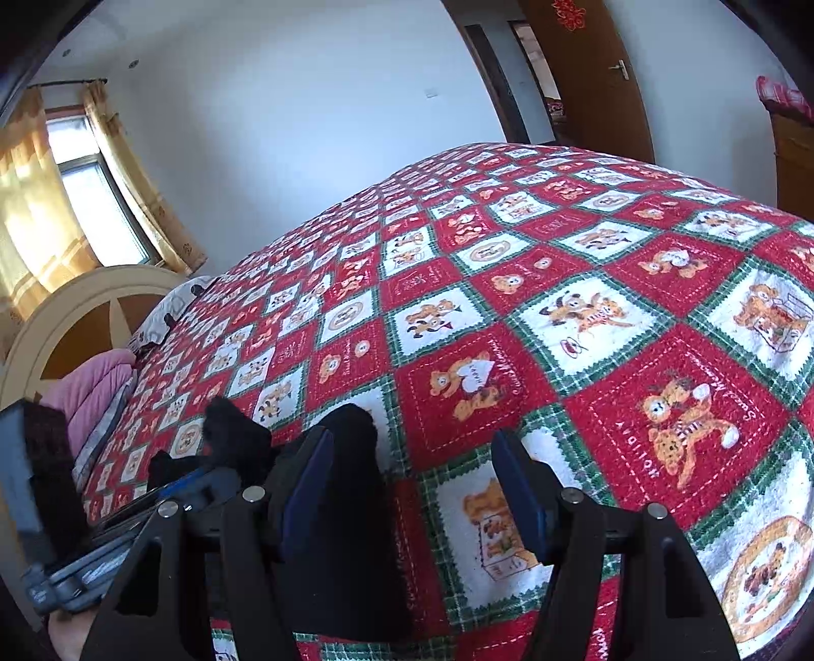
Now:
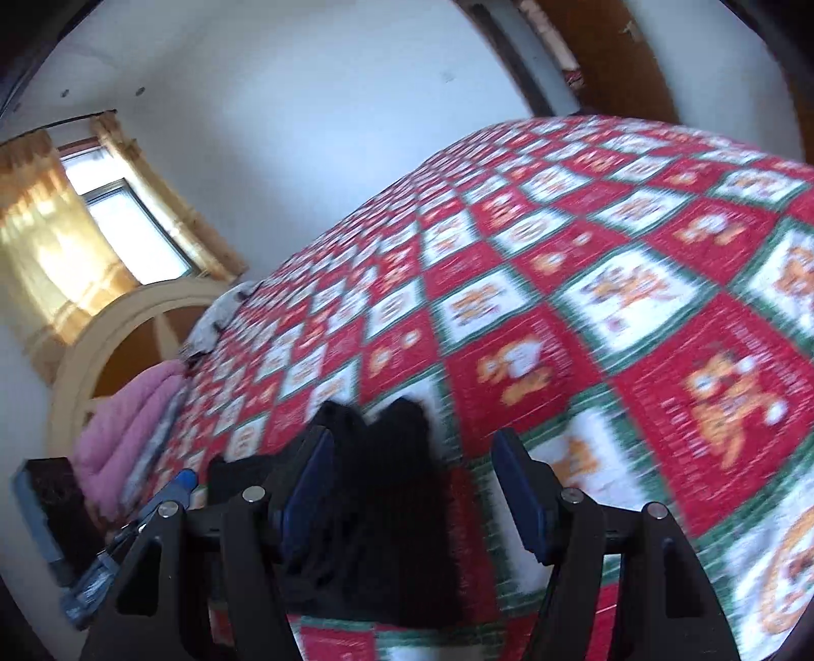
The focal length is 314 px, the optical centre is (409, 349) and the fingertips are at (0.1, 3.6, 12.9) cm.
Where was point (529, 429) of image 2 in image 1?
[481, 445]
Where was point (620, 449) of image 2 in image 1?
[573, 468]
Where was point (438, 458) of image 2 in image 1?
[384, 470]
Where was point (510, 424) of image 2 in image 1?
[459, 439]
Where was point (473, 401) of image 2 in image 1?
[424, 413]
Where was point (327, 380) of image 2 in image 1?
[275, 383]
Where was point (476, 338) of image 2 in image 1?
[430, 352]
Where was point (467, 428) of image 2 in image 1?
[416, 440]
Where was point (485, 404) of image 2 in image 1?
[436, 418]
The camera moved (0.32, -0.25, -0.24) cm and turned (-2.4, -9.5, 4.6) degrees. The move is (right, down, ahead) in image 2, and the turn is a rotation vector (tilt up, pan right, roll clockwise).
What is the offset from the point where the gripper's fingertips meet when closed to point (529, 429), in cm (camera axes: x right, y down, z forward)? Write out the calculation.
In image 1: (481, 445)
Lens distortion: too large to triangulate
Depth ≈ 16.2 cm
Right of the camera ≈ 6.7 cm
Down from the camera ≈ 4.5 cm
Offset = (right, down, depth) - fingertips = (6.7, 4.5, 16.2) - (0.1, 3.6, 12.9) = (6.6, 0.9, 3.3) cm
Would the fingertips close on that exact spot? no
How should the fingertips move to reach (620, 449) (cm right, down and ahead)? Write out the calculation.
In image 1: (573, 468)
Lens distortion: too large to triangulate
Depth ≈ 11.5 cm
Right of the camera ≈ 9.8 cm
Down from the camera ≈ 4.6 cm
Offset = (right, down, depth) - fingertips = (9.8, 4.6, 11.5) - (0.1, 3.6, 12.9) = (9.7, 1.0, -1.4) cm
Would the fingertips close on that exact spot? no
